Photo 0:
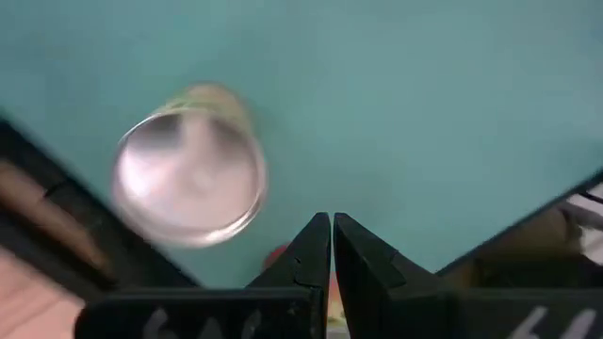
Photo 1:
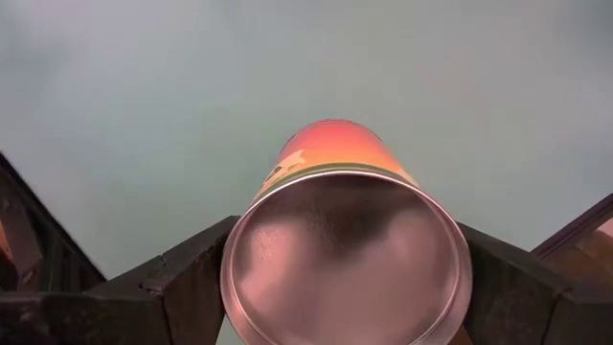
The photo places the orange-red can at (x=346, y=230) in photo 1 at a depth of 4 inches.
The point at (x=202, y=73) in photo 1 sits 9 inches from the camera.
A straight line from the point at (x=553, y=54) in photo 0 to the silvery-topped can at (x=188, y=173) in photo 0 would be 13 inches long.
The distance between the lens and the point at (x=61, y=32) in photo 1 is 9 inches.
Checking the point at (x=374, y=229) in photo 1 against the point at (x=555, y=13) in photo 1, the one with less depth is the point at (x=374, y=229) in photo 1.
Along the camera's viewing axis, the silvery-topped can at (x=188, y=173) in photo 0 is 6 inches out.
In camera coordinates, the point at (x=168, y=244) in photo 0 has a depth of 10 inches.
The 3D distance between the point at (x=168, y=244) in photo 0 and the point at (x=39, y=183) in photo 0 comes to 4 inches.
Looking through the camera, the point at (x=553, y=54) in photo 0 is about 11 inches away.
